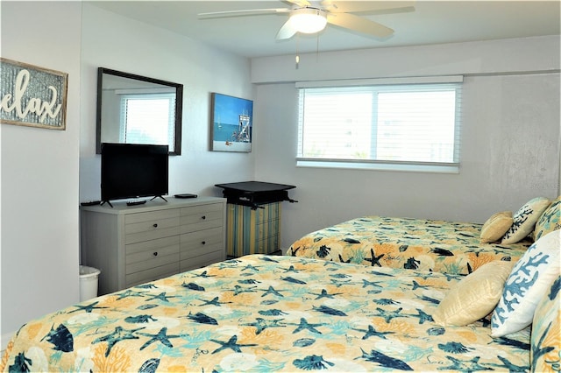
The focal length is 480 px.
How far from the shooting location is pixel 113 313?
176 centimetres

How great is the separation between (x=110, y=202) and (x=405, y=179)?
3070 mm

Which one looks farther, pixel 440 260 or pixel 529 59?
pixel 529 59

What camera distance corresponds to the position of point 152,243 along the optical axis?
3910 millimetres

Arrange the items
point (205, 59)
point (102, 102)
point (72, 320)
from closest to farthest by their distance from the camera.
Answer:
1. point (72, 320)
2. point (102, 102)
3. point (205, 59)

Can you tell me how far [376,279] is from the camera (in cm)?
240

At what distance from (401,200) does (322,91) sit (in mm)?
1604

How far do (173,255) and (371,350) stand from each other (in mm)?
2903

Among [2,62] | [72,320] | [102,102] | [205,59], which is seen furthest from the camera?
[205,59]

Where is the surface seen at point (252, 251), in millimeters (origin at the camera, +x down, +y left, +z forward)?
(726, 317, 5363)

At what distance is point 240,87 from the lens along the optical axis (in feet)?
19.0

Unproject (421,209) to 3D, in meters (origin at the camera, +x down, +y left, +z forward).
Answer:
(0.25, -1.53, 5.26)

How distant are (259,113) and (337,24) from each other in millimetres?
2988

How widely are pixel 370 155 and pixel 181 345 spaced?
171 inches

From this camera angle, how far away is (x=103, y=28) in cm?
398

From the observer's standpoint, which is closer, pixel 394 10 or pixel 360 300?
pixel 360 300

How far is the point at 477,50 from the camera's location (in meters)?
4.80

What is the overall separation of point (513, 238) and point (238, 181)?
333cm

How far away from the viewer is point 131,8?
3941 mm

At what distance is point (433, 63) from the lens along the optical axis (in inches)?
197

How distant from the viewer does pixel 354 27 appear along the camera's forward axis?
3.27 meters

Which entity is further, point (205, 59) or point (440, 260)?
point (205, 59)

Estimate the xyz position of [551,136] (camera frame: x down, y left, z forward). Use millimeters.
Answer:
(-489, -2631, 4680)
